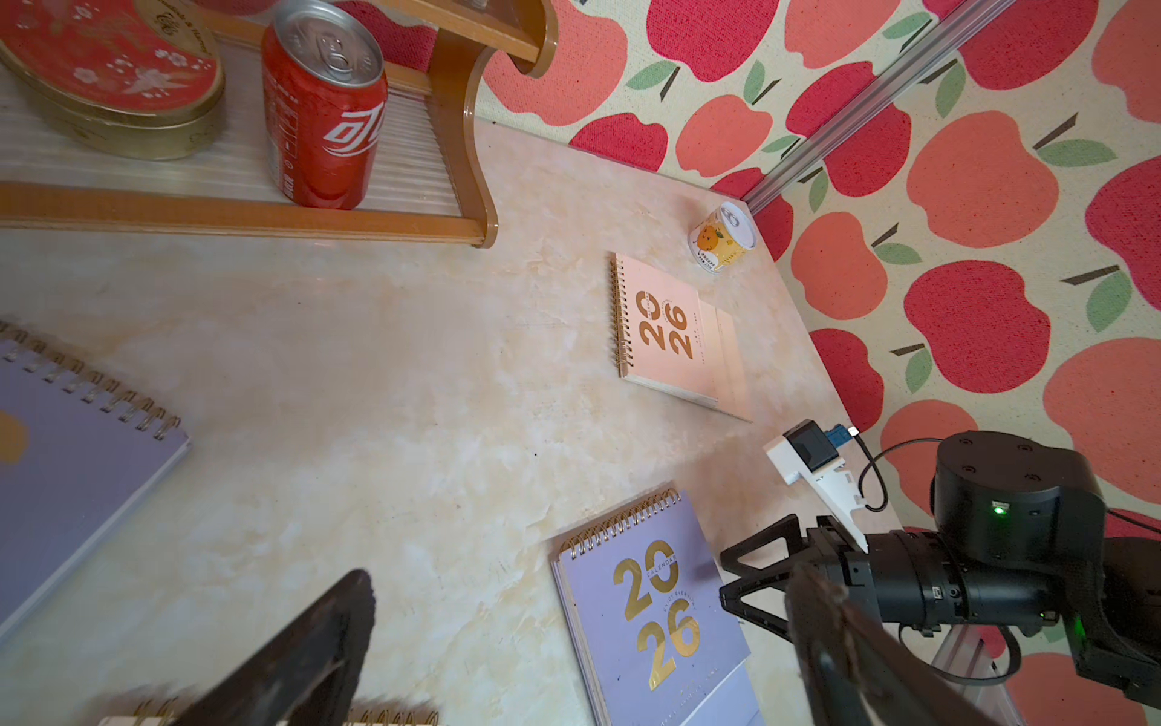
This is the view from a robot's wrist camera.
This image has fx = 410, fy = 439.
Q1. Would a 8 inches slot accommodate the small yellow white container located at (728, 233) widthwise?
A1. yes

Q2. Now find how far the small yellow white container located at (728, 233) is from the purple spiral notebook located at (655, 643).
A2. approx 18.4 inches

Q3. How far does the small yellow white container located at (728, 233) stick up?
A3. I'd say 2.5 inches.

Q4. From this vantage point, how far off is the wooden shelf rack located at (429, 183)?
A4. That's 15.0 inches.

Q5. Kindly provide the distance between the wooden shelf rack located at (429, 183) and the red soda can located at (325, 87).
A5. Straight line: 6.3 inches.

